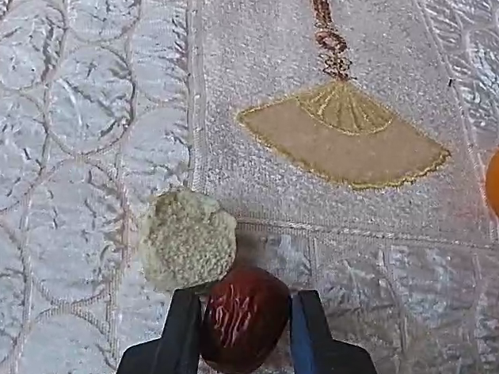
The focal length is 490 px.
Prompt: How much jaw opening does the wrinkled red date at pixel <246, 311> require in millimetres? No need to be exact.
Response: 20 mm wide.

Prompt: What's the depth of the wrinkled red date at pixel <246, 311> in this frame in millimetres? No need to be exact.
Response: Maybe 117 mm.

